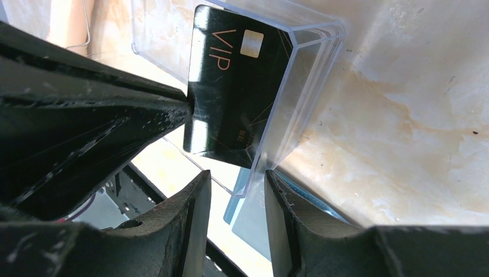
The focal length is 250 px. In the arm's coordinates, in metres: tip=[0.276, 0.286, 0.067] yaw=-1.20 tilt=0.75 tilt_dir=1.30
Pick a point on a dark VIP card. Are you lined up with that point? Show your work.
Dark VIP card: pixel (241, 48)
Where the gripper would land if lowered straight down: (243, 170)
Error right in the picture ≈ 0.006 m
Error up in the picture ≈ 0.072 m
Picture right, in the arm's axes = (cos(yaw), sin(yaw)) = (cos(-1.20), sin(-1.20)) = (0.362, -0.932)
Picture up, in the arm's axes = (-sin(yaw), cos(yaw)) = (0.932, 0.362)
Move = error right × picture right + error up × picture up = 0.006 × (0.362, -0.932) + 0.072 × (0.932, 0.362) = (0.069, 0.020) m
Target = tip + move = (0.276, 0.286) + (0.069, 0.020) = (0.345, 0.306) m
Length of the move = √(0.069² + 0.020²) = 0.072 m
Lined up (within 0.02 m)? 0.072 ≥ 0.02, so no
